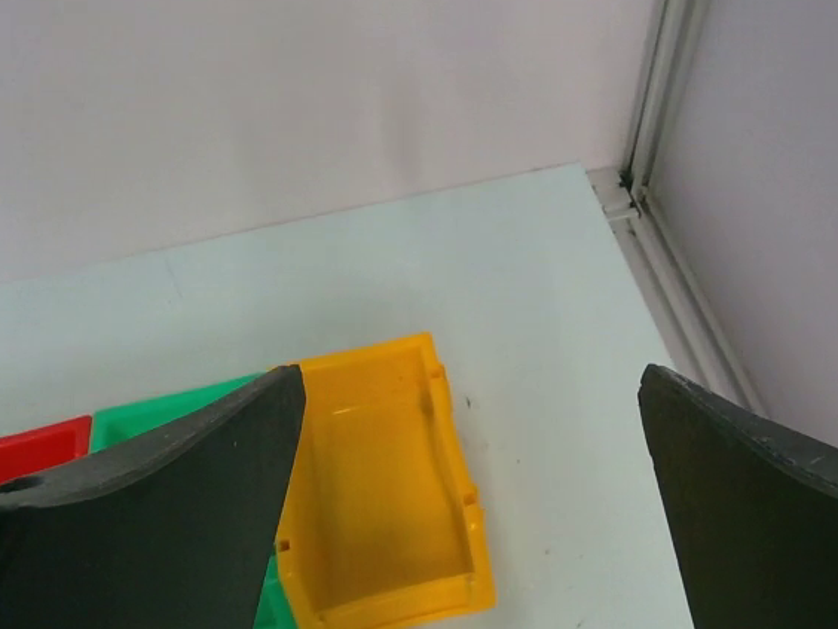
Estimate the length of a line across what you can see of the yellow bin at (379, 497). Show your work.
Physical size: about 18.6 cm
Opposite edges: (331, 355), (403, 628)
Size in pixels = sqrt((403 - 331)^2 + (628 - 355)^2) = 282 px
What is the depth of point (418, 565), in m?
0.407
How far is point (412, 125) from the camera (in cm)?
53.1
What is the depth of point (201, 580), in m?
0.095
